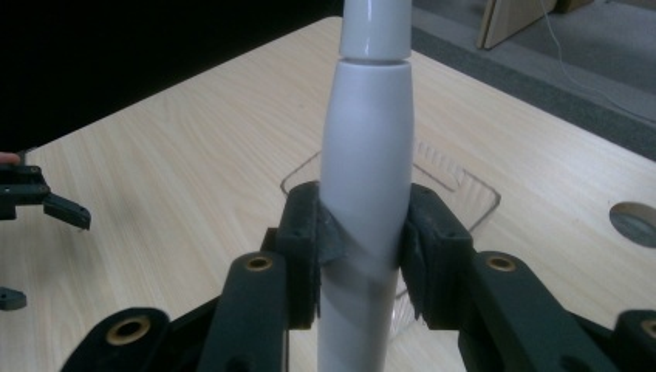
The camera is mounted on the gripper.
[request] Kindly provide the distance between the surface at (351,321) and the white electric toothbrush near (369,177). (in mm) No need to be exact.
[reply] 44 mm
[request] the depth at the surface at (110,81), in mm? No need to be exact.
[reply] 535 mm
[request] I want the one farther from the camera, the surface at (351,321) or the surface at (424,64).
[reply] the surface at (424,64)
